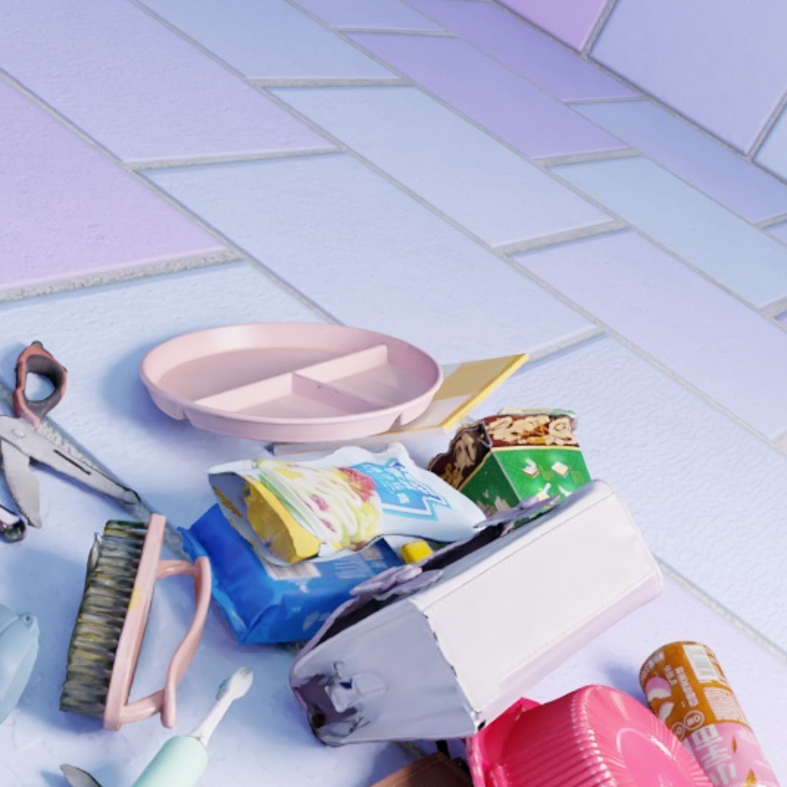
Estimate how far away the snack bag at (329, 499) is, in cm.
88.9
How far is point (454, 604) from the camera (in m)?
0.765
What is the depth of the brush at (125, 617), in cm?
76.2
